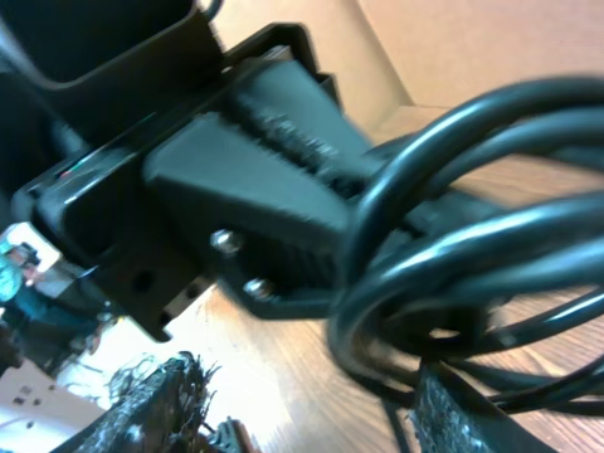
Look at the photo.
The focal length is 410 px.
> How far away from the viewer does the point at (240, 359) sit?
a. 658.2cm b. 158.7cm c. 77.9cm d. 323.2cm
c
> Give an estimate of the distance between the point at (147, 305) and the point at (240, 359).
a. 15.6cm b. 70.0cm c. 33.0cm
b
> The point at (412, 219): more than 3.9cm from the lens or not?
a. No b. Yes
b
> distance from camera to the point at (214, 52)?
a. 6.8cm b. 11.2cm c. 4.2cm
b
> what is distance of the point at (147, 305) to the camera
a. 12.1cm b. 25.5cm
a
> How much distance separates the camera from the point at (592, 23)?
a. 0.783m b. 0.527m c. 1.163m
b
